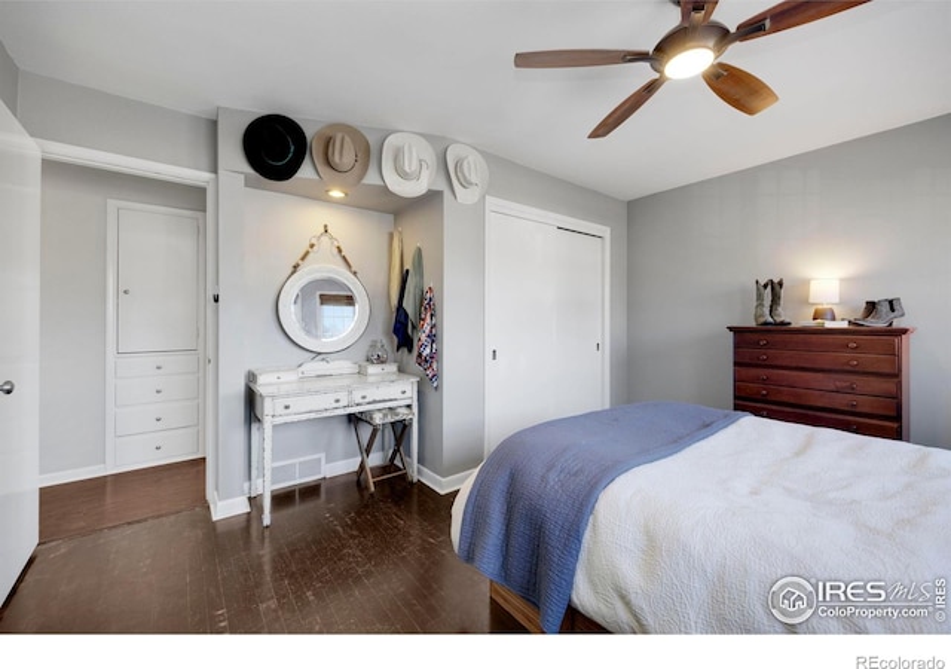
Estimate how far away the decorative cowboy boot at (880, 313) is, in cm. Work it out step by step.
Endpoints: (850, 320), (904, 314)
Actual size: about 35.3 cm
Size in pixels = sqrt((904 - 850)^2 + (320 - 314)^2) = 54 px
Focal length: about 400 px
Distance from the camera = focal length * actual size / size in pixels = 400 * 35.3 / 54 = 261.5 cm
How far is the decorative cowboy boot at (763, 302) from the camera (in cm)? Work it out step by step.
Endpoints: (762, 281), (761, 325)
Actual size: about 34.2 cm
Size in pixels = sqrt((762 - 761)^2 + (325 - 281)^2) = 44 px
Distance from the camera = focal length * actual size / size in pixels = 400 * 34.2 / 44 = 310.9 cm
